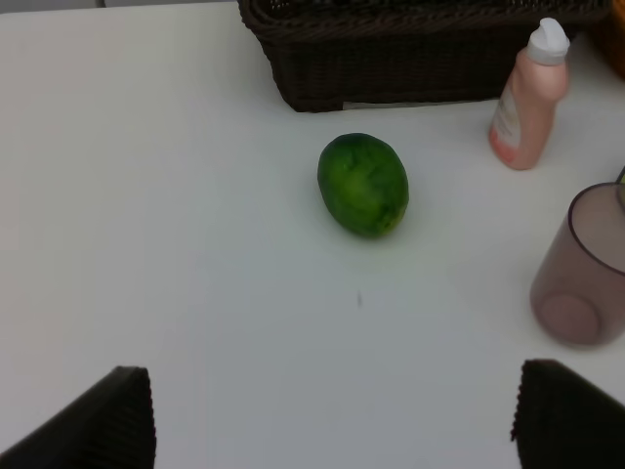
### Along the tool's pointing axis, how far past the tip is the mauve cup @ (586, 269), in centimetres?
19.7 centimetres

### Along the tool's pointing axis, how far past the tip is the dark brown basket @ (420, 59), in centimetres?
40.2 centimetres

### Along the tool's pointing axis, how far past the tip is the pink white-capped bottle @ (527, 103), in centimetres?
34.3 centimetres

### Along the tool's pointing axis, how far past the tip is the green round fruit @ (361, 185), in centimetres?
30.0 centimetres

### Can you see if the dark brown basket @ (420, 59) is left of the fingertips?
Nope

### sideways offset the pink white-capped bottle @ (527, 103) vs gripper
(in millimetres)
Right 154 millimetres

